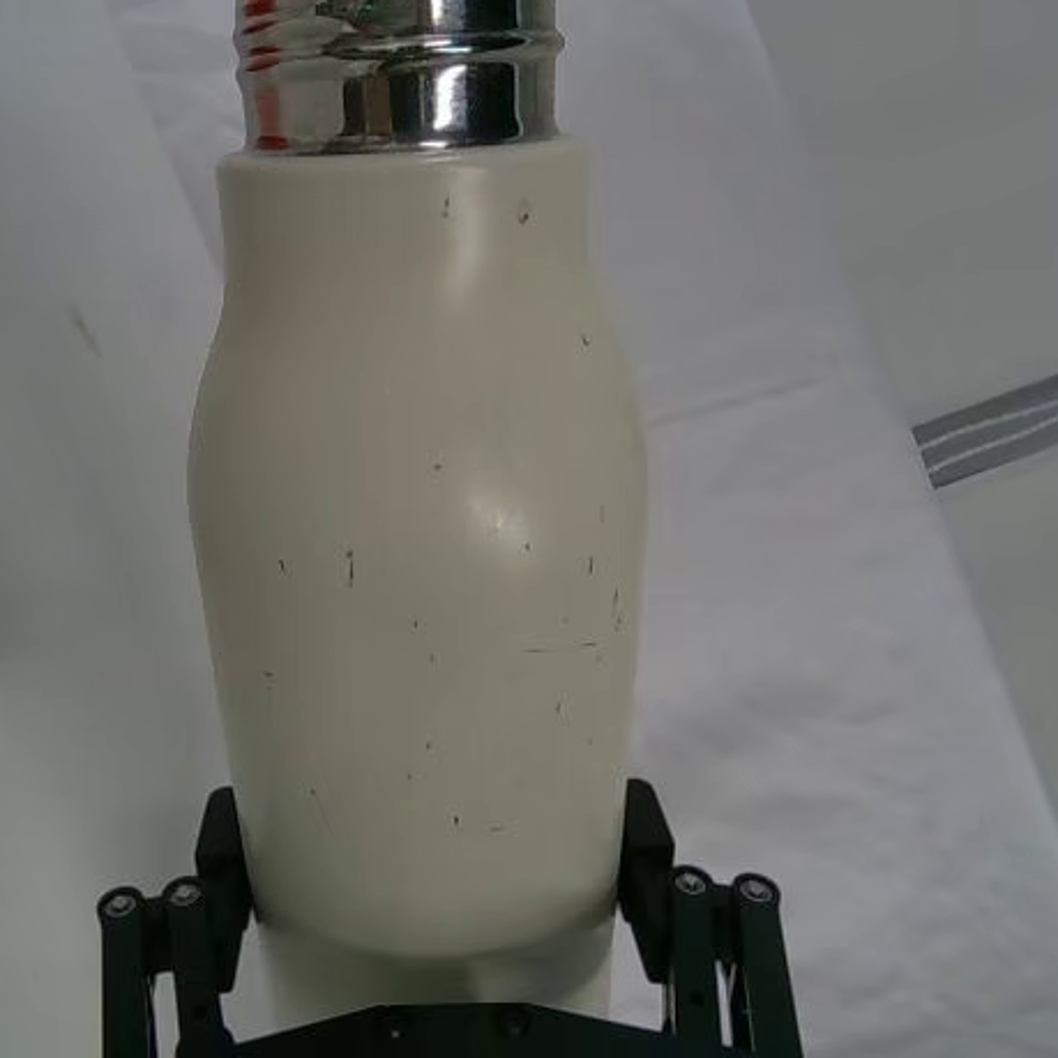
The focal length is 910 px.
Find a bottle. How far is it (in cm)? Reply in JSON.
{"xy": [418, 459], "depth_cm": 10.8}
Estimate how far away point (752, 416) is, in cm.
49.5
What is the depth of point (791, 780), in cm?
52.7
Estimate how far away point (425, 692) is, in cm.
11.9
